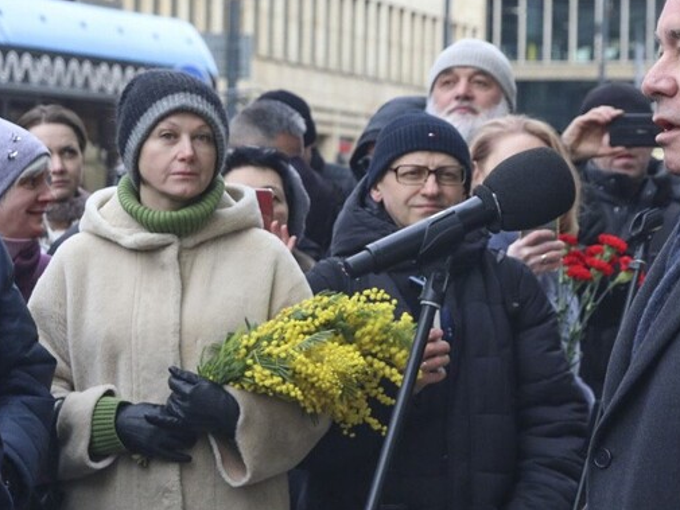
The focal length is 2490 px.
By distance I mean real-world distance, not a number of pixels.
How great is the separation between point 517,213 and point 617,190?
3543 mm

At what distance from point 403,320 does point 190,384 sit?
54cm

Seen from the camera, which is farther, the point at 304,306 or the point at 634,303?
the point at 304,306

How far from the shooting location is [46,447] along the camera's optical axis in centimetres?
584

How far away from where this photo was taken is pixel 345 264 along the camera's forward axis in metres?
5.54

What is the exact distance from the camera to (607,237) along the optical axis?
7480 mm

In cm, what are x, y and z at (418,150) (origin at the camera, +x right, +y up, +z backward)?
(21, 28, -673)

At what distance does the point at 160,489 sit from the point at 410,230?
3.53 feet

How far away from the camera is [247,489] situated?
243 inches

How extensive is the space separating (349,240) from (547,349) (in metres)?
0.62

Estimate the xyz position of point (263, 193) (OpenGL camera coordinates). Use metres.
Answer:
(-0.24, 0.19, -7.66)

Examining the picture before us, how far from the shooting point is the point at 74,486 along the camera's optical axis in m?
6.20

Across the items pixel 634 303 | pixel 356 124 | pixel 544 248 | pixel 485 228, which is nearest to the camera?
pixel 634 303

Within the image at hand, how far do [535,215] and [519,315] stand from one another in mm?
1164

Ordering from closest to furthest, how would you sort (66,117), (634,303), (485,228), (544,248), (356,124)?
1. (634,303)
2. (485,228)
3. (544,248)
4. (66,117)
5. (356,124)

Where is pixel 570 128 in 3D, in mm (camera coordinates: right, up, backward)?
(836, 459, -9083)

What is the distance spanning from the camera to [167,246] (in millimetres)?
6307

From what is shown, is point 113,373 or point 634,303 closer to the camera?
point 634,303

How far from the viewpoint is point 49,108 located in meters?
9.51

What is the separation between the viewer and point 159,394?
244 inches

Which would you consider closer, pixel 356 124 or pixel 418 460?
pixel 418 460

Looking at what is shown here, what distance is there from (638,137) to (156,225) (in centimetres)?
247

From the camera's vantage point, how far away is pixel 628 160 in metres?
8.95
